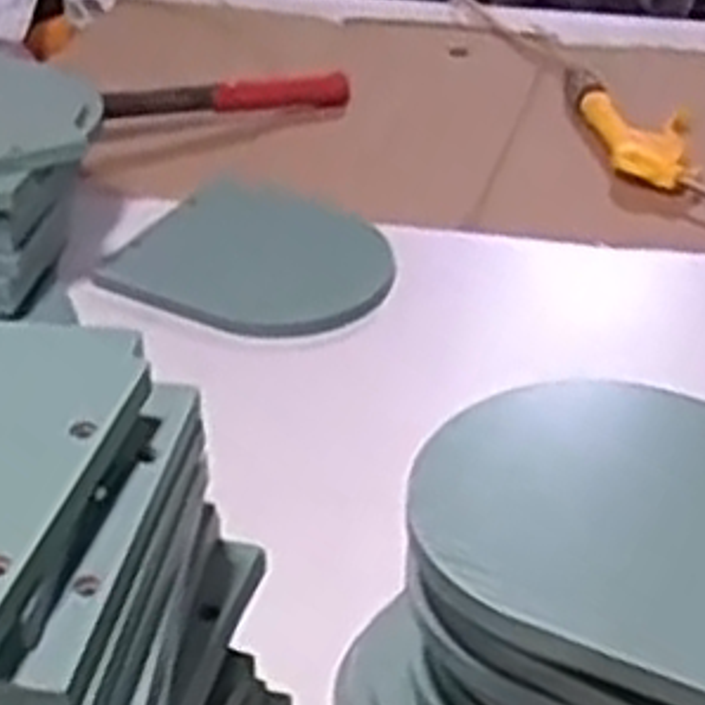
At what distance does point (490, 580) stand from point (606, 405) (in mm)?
106

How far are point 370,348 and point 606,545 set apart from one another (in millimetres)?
444

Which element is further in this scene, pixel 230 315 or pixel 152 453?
pixel 230 315

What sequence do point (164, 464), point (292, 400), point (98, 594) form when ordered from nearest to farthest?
point (98, 594) < point (164, 464) < point (292, 400)

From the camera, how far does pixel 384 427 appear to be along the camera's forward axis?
2.991ft

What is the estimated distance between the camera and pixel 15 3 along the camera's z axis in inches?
52.13

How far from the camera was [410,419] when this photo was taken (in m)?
0.921

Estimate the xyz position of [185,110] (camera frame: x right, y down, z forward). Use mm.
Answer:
(-132, -190, 1199)

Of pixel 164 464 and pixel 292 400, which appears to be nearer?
pixel 164 464

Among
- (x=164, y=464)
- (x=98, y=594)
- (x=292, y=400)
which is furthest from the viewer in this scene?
(x=292, y=400)

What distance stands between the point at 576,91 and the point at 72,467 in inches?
35.42

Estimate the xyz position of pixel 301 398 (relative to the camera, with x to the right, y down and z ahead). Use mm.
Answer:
(-31, 28, 916)

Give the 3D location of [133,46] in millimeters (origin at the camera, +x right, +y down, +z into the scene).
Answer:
(-208, -288, 1446)

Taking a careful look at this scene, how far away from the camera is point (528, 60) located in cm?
138.0

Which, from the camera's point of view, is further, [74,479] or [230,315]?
[230,315]

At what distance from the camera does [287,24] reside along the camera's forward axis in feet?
4.799

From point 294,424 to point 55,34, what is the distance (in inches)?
26.26

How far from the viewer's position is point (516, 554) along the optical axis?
0.516 meters

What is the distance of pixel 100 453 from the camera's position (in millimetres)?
453

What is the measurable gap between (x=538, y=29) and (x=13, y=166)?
0.685m

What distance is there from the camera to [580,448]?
1.822 feet

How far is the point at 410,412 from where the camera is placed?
3.022 feet

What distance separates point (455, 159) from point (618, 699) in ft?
3.163
